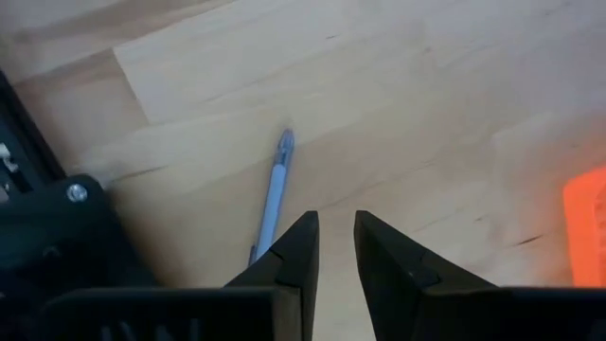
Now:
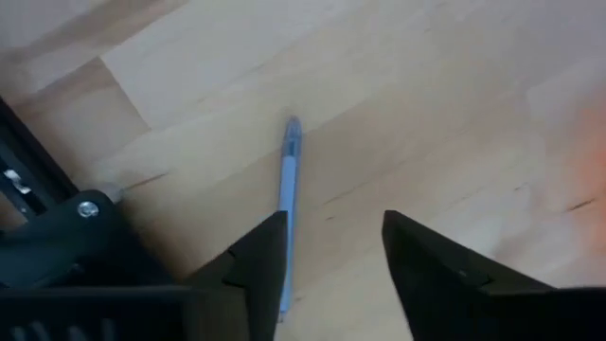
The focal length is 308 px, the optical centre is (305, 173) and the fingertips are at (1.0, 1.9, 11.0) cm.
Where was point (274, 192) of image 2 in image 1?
[261, 197]
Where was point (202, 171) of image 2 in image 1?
[194, 170]
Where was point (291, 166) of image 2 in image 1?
[280, 174]
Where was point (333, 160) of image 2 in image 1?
[319, 174]
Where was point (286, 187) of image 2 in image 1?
[273, 193]
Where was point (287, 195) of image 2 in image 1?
[273, 202]
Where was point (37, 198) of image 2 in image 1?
[24, 177]
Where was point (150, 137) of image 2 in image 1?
[148, 131]
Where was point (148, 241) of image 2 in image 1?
[129, 232]
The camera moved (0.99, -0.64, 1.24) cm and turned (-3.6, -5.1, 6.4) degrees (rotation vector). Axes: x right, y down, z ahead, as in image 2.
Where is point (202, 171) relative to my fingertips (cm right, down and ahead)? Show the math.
In image 1: (194, 170)
Lens distortion: small
With the camera's turn undone = (194, 170) rotated by (3.6, 5.1, -6.4) degrees = (223, 162)
Parallax in x = 223 − 202 = 21 px
Pixels from centre = 223 − 305 = -82 px
Depth = (focal length × move right − pixels from centre × move ahead) / parallax = (308 × 0.99 − (-82) × 1.24) / 21 = (304.92 − (-101.68)) / 21 = 406.6 / 21 = 19.4 cm
Right of the camera = (x − centre x) × depth / focal length = (202 − 305) × 19.4 / 308 = -6.5 cm
Down from the camera = (y − centre y) × depth / focal length = (171 − 173) × 19.4 / 308 = -0.1 cm
Offset = (right, down, depth) − fingertips = (-6.5, -0.1, 19.4) − (1.0, 1.9, 11.0) = (-7.5, -2.0, 8.4) cm
Is that point where the fingertips would close? no
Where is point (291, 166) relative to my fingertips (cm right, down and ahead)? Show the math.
In image 1: (280, 174)
Lens distortion: small
With the camera's turn undone = (280, 174) rotated by (3.6, 5.1, -6.4) degrees = (307, 156)
Parallax in x = 307 − 291 = 16 px
Pixels from centre = 307 − 305 = 2 px
Depth = (focal length × move right − pixels from centre × move ahead) / parallax = (308 × 0.99 − 2 × 1.24) / 16 = (304.92 − 2.48) / 16 = 302.44 / 16 = 18.9 cm
Right of the camera = (x − centre x) × depth / focal length = (291 − 305) × 18.9 / 308 = -0.9 cm
Down from the camera = (y − centre y) × depth / focal length = (166 − 173) × 18.9 / 308 = -0.4 cm
Offset = (right, down, depth) − fingertips = (-0.9, -0.4, 18.9) − (1.0, 1.9, 11.0) = (-1.9, -2.3, 7.9) cm
Is that point where the fingertips would close? no
